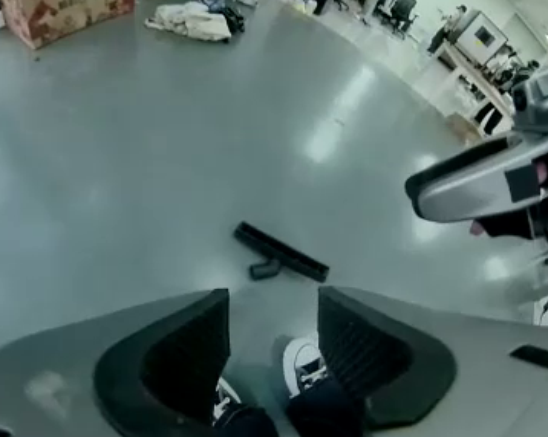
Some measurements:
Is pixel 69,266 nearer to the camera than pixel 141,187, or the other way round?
pixel 69,266
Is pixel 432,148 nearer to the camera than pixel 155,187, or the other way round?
pixel 155,187
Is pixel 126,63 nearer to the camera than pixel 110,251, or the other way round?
pixel 110,251
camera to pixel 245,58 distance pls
94.1 cm
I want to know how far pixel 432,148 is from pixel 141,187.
157.1 cm
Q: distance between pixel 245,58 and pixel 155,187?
80.2 cm
